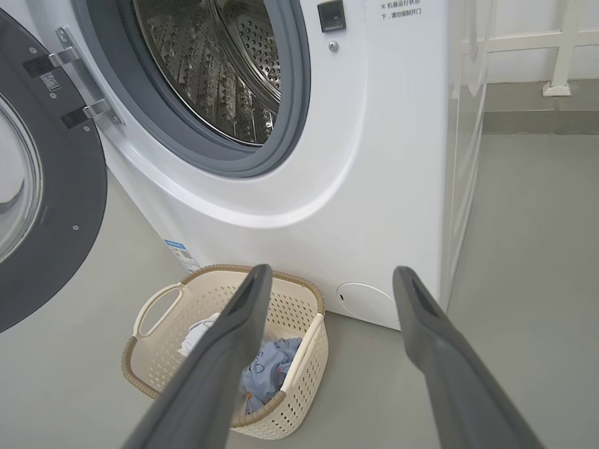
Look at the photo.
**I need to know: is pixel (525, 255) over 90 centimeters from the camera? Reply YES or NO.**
NO.

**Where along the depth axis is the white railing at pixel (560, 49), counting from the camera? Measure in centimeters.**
Looks like 73.6 centimeters.

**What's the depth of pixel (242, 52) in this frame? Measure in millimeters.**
That's 574 millimeters.

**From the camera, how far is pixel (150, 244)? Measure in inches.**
Roughly 35.3 inches from the viewpoint.

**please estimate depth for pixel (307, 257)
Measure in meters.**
It's about 0.450 meters away.

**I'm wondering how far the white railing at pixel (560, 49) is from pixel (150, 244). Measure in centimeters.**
Roughly 122.7 centimeters.

